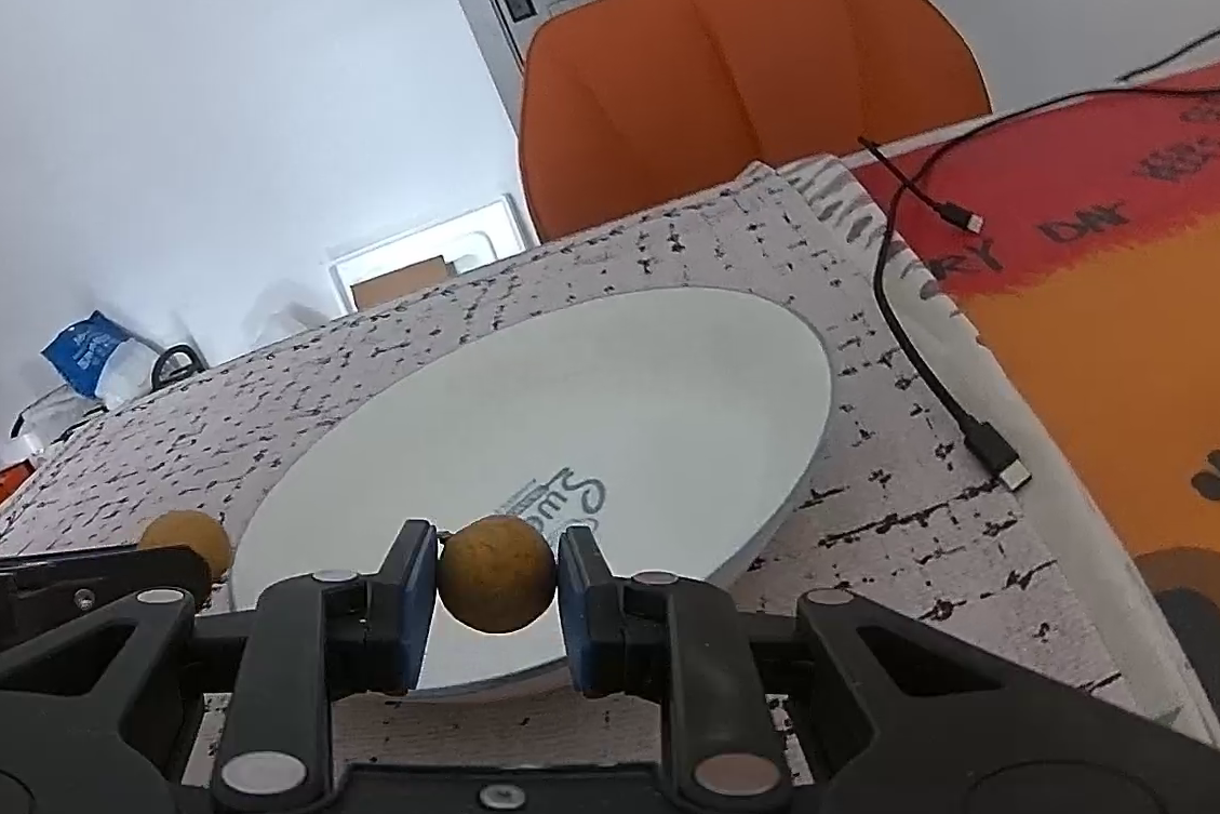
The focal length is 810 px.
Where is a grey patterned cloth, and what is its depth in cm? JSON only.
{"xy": [902, 520], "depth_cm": 20.3}
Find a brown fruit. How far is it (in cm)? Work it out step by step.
Pixel: (494, 569)
Edge pixels: (468, 525), (524, 626)
Span in the image = √((524 − 468)² + (626 − 525)²) = 115 px
True span ≈ 1.8 cm
Depth = focal length × true span / span in the image = 810 × 1.8 / 115 = 12.7 cm
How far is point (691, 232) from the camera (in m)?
0.459
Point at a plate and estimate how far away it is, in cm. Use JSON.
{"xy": [662, 417], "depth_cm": 28.7}
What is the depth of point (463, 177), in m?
1.784
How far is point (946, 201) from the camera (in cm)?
35.6
